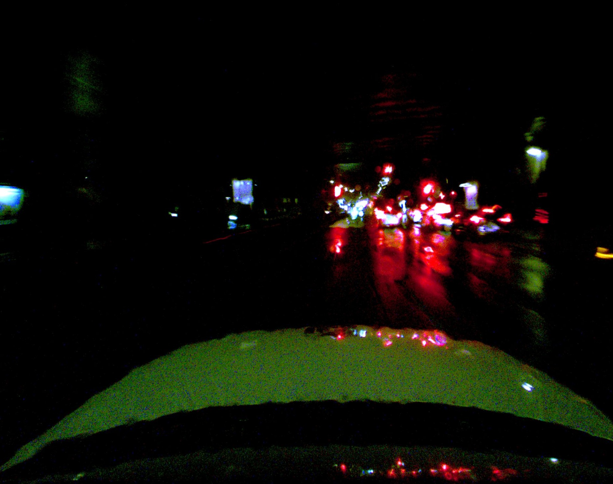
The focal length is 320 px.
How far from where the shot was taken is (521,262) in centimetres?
870

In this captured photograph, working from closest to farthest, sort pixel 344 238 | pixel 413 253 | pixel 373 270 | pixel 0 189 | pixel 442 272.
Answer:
pixel 442 272, pixel 373 270, pixel 413 253, pixel 344 238, pixel 0 189

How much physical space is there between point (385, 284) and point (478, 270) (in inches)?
116

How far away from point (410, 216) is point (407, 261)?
1888 centimetres

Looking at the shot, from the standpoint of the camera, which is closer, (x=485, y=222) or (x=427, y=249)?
(x=427, y=249)

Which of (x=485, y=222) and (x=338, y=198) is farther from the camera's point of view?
(x=338, y=198)

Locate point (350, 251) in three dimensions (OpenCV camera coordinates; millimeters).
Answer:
(1652, 333, 11105)

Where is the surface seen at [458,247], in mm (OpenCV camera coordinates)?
(5765, 234, 11587)

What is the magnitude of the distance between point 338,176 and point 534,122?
2870cm

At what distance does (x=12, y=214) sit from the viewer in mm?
23386

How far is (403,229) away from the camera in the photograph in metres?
22.6

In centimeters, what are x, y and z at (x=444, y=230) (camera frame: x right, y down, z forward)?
(894, -69, 1960)

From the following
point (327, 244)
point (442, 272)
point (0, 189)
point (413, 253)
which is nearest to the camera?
point (442, 272)

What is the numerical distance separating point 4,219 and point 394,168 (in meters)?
30.2

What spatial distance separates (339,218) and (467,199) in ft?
45.7

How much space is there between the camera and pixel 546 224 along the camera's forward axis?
22.7 ft

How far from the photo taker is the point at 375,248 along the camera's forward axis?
37.9 feet

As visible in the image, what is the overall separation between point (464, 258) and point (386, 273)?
3.36 metres

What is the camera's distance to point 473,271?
764 cm

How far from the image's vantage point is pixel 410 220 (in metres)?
26.8

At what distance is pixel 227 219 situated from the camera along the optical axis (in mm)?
23368

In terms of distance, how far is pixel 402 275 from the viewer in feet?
23.5

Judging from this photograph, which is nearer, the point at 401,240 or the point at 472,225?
the point at 472,225
